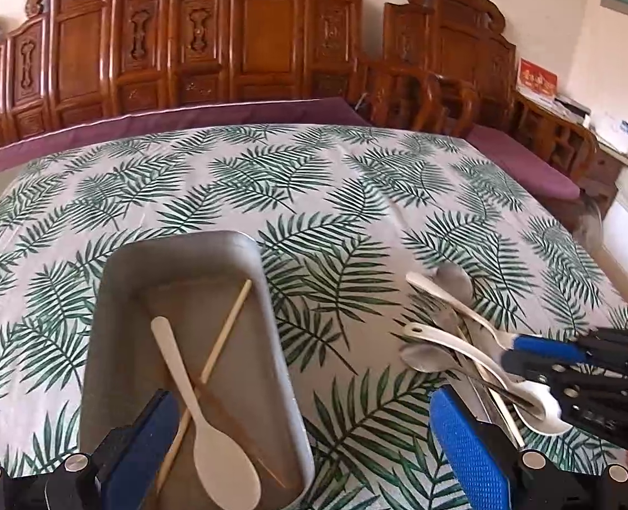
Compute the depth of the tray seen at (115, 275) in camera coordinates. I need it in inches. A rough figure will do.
I'd estimate 9 in.
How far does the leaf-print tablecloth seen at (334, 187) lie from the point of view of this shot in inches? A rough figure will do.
Around 18 in.
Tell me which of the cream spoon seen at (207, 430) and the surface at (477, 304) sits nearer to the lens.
Looks like the cream spoon seen at (207, 430).
